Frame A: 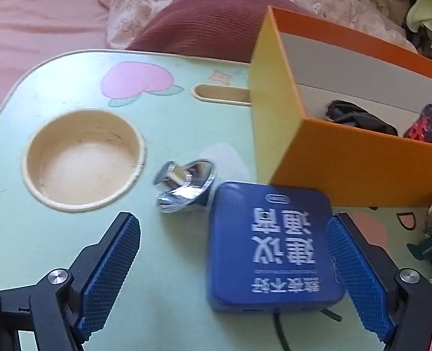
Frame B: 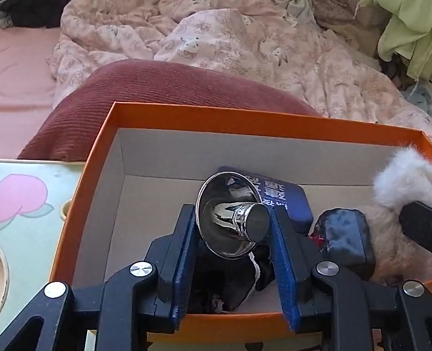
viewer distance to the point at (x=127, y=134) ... 7.6in
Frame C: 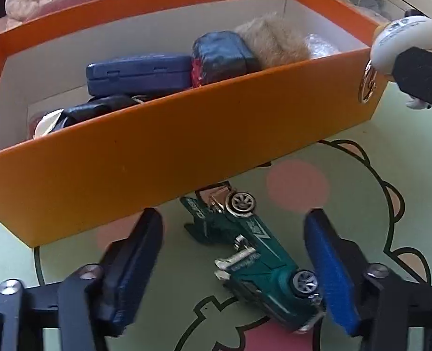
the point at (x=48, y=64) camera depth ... 7.2in
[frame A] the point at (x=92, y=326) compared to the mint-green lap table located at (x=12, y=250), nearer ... the point at (x=92, y=326)
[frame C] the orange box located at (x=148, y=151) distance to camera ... 4.7in
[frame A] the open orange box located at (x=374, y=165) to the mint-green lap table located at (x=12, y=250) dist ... 7.8in
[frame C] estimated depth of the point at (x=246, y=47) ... 5.8in
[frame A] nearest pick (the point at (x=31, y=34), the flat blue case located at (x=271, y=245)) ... the flat blue case located at (x=271, y=245)
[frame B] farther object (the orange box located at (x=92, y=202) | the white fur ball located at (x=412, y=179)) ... the orange box
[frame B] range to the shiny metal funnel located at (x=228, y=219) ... 4.6in
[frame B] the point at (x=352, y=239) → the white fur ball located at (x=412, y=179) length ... 1.7in
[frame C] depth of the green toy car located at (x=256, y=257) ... 4.4in
